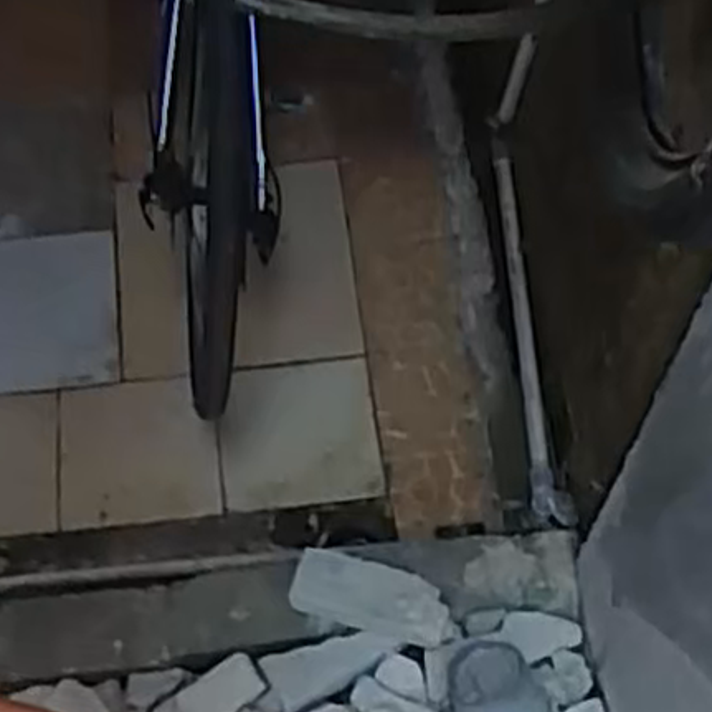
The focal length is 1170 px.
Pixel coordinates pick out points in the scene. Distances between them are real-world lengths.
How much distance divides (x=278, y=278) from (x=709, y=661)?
1.223m

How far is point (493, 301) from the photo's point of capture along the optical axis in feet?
6.479

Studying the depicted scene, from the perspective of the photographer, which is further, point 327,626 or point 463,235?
point 463,235

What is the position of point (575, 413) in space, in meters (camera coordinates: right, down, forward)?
(0.293, 0.077, 1.563)

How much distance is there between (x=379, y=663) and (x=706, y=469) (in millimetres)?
616

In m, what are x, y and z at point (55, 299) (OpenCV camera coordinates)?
(-0.535, -0.100, 2.074)

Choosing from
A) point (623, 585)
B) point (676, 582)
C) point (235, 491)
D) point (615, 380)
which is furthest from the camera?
point (235, 491)

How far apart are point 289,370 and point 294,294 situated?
0.147 meters

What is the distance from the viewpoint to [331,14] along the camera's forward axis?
29.48 inches

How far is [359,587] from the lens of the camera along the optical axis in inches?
59.14

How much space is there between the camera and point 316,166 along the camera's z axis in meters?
2.232

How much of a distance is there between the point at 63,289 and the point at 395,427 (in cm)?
65.7

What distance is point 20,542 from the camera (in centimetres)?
185.3

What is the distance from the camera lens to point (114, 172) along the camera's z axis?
7.765 ft

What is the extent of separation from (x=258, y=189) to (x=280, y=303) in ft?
1.108

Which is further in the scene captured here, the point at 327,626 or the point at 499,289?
the point at 499,289

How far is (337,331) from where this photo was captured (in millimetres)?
2019

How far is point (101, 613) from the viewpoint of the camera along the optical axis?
1576mm

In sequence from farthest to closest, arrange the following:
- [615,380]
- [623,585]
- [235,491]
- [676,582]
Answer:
1. [235,491]
2. [615,380]
3. [623,585]
4. [676,582]

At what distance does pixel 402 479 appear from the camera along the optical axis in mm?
1854

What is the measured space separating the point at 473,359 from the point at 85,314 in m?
0.682

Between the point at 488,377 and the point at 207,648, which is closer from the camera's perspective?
the point at 207,648

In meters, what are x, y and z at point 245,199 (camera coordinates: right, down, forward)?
(-0.168, -0.238, 1.769)
